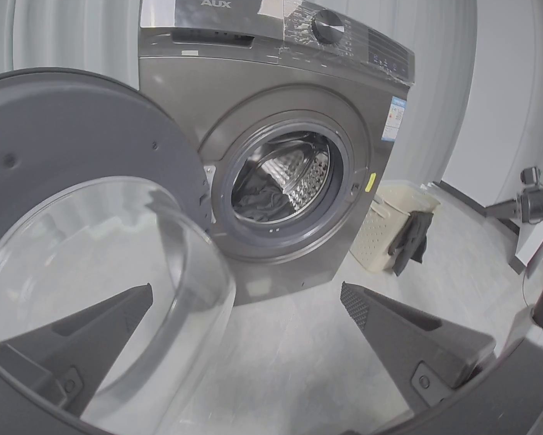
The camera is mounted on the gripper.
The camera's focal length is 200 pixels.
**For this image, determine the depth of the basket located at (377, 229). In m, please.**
0.833 m.

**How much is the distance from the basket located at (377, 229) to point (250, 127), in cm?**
73.3 cm.

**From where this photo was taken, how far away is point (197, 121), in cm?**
28.3 cm.

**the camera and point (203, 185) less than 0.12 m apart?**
No.

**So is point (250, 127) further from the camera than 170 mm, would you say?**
Yes.

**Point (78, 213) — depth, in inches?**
4.4 in.

